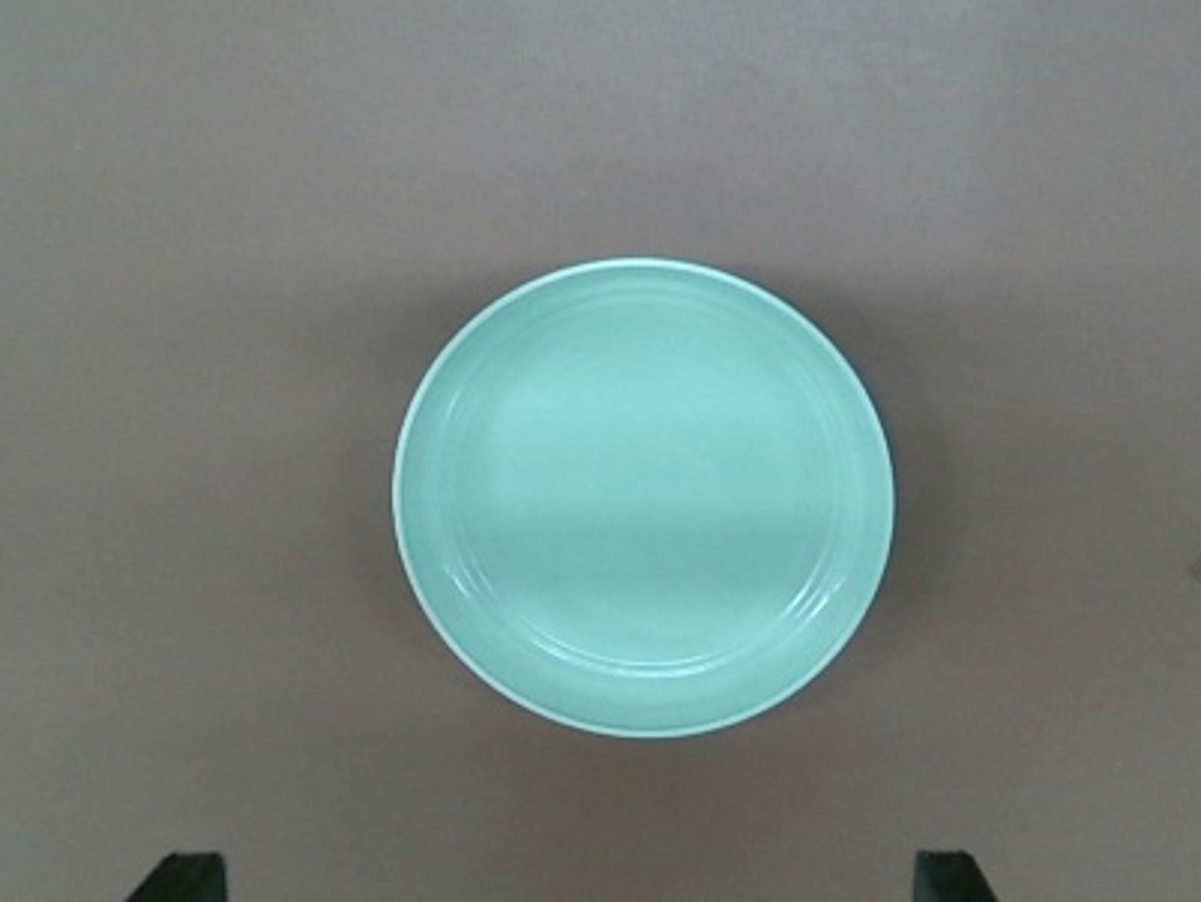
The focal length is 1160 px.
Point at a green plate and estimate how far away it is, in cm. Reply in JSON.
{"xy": [642, 483], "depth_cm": 47.6}
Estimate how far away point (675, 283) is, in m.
0.45
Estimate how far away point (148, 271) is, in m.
0.47
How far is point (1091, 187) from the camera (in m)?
0.44
